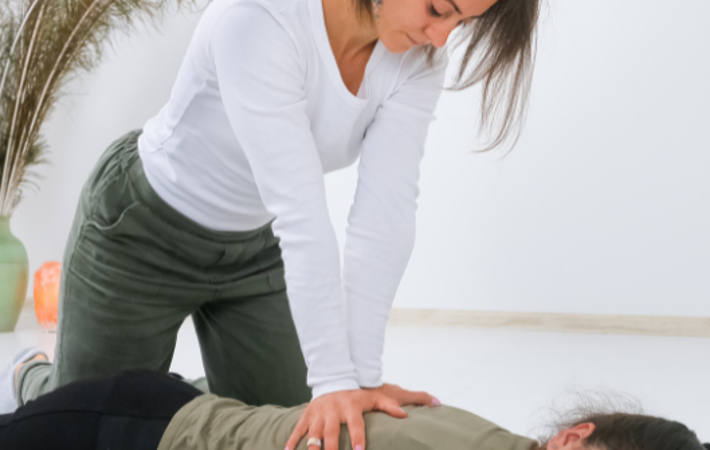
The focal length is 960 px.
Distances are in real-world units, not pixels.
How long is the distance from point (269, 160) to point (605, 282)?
2915 millimetres

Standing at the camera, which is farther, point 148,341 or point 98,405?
point 148,341

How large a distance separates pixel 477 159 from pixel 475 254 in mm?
404

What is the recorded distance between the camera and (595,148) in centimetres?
394

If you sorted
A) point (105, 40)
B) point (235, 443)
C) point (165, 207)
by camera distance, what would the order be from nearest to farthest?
point (235, 443) < point (165, 207) < point (105, 40)

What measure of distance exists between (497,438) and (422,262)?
9.61 feet

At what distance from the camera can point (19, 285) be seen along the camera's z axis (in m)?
3.96

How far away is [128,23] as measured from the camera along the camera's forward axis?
13.2 ft

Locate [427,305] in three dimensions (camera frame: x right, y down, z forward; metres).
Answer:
(0.32, 0.35, 4.18)

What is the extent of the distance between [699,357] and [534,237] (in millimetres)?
927

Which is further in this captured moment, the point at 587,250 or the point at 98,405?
the point at 587,250

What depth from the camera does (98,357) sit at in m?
1.61

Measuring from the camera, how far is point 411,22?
49.5 inches

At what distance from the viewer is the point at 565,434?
126 centimetres

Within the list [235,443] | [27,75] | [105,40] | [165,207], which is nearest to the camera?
[235,443]

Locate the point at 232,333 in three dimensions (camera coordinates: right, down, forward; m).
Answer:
(-0.22, 0.20, 1.73)

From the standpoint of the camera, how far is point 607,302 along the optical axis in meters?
3.94

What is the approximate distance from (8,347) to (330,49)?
8.53 ft

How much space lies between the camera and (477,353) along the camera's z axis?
3.38 m

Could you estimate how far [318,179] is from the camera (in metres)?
1.28

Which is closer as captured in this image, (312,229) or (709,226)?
(312,229)

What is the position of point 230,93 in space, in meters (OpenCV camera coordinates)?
(-0.17, -0.18, 1.29)

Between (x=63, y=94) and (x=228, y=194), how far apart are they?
2929 mm
